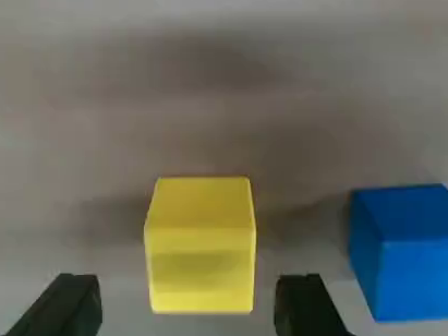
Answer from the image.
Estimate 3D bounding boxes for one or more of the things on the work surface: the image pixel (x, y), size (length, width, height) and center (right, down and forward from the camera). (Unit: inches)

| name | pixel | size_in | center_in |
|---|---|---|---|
| yellow cube | [200, 233] | [1.9, 1.9, 1.9] | [-0.4, 1.3, 8.3] |

